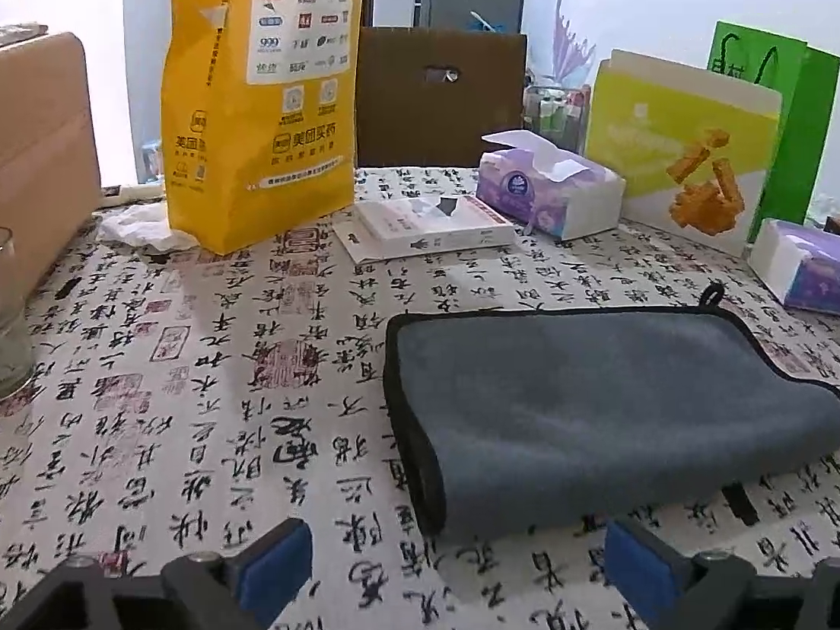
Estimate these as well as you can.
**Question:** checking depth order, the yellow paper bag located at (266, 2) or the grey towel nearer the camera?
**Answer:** grey towel

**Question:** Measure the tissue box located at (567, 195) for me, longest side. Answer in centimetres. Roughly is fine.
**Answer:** 16

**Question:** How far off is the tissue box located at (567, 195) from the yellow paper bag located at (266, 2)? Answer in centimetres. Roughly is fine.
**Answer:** 33

